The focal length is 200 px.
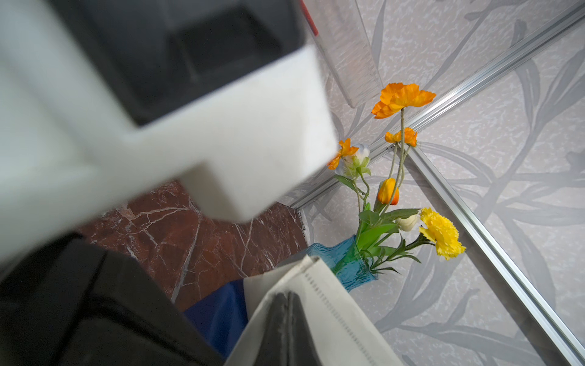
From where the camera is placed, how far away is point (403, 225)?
1.355 feet

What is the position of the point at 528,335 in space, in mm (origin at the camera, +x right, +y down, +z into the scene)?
(445, 258, 376)

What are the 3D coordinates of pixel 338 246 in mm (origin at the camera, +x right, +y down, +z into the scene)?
(103, 112, 401)

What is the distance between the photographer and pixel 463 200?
0.486 metres

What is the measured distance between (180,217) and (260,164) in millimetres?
362

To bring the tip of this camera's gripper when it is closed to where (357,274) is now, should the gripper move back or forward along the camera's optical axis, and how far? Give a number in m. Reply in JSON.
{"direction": "forward", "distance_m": 0.272}

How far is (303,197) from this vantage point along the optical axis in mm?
720

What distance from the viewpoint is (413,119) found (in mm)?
580

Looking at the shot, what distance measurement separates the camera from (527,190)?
1.408 ft

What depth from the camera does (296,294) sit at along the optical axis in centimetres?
9.3

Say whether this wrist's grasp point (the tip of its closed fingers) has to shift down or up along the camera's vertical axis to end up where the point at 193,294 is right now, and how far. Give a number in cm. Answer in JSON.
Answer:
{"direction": "down", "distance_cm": 9.8}

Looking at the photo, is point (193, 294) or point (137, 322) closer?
point (137, 322)

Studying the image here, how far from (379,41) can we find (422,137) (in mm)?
304

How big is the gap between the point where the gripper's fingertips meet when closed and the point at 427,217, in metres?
0.297

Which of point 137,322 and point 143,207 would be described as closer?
point 137,322

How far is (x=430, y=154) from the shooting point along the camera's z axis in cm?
55.6

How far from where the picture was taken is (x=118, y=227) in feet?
0.880

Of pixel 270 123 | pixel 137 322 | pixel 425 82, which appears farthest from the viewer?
pixel 425 82

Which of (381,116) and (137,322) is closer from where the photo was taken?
(137,322)

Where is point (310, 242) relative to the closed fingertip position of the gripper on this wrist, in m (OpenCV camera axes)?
(0.081, 0.128, 0.589)

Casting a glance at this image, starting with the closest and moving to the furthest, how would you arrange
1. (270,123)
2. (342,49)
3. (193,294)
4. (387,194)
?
(270,123) → (342,49) → (193,294) → (387,194)

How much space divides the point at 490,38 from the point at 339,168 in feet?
1.394

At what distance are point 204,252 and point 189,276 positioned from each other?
0.151 ft

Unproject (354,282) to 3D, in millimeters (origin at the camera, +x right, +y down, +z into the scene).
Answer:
(124, 165, 371)

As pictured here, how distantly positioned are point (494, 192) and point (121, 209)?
28.13 inches

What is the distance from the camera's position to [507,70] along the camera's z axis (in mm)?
498

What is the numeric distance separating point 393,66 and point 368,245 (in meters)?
0.362
